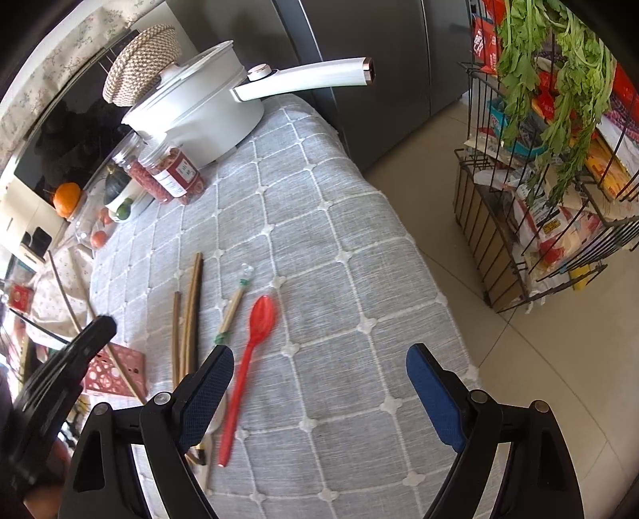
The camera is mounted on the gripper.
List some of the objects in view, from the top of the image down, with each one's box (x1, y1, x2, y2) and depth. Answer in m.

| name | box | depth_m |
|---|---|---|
| white cooking pot | [123, 41, 374, 167] | 0.258 |
| glass jar | [112, 131, 174, 204] | 0.254 |
| glass jar | [139, 135, 205, 205] | 0.272 |
| wooden chopstick | [180, 252, 203, 380] | 0.232 |
| wooden chopstick | [171, 291, 181, 389] | 0.248 |
| red plastic spoon | [218, 295, 276, 467] | 0.227 |

